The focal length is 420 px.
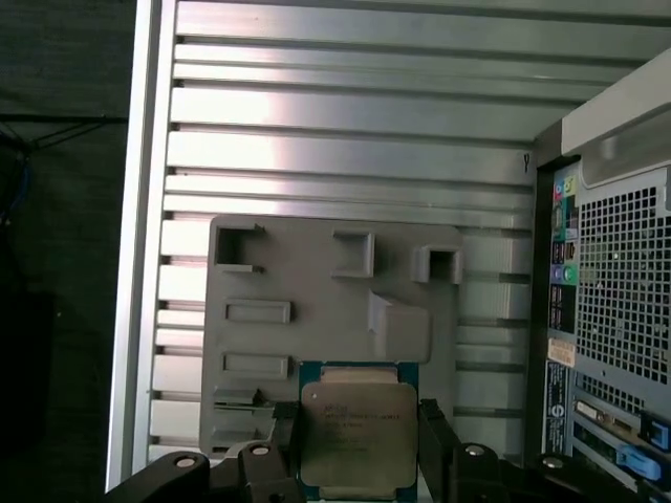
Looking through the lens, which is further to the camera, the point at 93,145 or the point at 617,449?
the point at 93,145

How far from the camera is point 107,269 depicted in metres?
1.221

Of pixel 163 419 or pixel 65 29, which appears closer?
pixel 163 419

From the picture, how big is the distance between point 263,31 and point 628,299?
1.169 feet

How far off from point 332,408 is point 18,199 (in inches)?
56.41

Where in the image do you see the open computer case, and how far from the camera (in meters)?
[618, 261], 0.265 meters

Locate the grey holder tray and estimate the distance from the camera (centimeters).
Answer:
(314, 283), 35.9 centimeters

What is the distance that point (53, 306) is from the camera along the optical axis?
47.96 inches

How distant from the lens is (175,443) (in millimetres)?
363

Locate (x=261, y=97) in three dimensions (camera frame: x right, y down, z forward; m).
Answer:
(-0.064, -0.142, 0.372)

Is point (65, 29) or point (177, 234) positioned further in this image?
point (65, 29)

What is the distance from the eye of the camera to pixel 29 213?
1237 mm

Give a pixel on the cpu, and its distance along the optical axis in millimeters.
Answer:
[354, 435], 150 millimeters

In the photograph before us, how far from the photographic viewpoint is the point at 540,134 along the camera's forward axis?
1.141 feet

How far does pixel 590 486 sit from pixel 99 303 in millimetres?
1347

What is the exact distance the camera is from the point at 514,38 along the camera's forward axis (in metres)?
0.372

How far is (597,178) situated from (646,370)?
0.132m

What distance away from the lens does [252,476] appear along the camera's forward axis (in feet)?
0.313

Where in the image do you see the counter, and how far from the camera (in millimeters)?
(346, 127), 370 millimeters

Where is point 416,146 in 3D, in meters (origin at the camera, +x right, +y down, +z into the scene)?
(0.074, -0.098, 0.370)

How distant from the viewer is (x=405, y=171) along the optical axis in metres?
0.369
